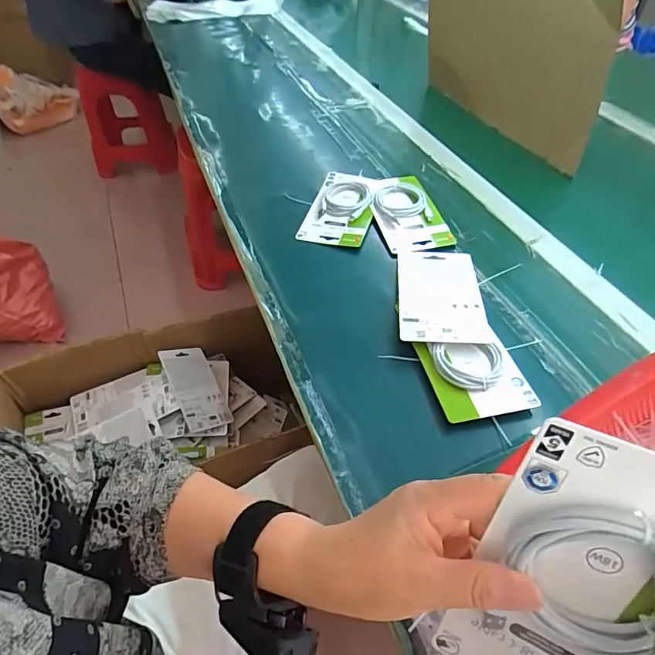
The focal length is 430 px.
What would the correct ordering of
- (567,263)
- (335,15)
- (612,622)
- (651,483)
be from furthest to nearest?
(335,15) → (567,263) → (612,622) → (651,483)

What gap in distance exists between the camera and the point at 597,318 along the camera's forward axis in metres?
0.535

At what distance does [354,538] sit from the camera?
0.765 feet

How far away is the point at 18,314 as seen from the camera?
53.32 inches

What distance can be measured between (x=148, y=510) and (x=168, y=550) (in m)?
0.030

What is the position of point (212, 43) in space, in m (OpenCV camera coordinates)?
(-0.352, -0.866, 1.324)

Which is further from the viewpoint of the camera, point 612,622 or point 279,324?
point 279,324

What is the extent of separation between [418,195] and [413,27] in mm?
1350

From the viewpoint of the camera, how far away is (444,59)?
3.610ft

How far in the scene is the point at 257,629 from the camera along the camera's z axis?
27.1 cm

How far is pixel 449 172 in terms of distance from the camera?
0.780m

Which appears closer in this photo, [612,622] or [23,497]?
[612,622]

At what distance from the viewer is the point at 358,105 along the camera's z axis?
3.086 ft

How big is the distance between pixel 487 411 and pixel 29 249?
156.4 cm

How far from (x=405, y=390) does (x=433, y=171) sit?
0.486m

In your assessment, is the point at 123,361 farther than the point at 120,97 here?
No

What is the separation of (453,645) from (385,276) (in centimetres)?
41.4

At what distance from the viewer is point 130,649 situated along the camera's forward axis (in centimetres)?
28.9

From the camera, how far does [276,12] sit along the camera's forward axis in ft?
4.861

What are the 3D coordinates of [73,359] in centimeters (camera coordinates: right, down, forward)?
(-49.2, 6.2, 84.2)

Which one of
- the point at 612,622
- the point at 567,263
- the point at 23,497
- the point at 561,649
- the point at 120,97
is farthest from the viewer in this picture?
the point at 120,97

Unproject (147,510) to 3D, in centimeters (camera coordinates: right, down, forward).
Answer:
(-12.4, 12.7, 29.9)

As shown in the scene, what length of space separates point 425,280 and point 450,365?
14.5 cm
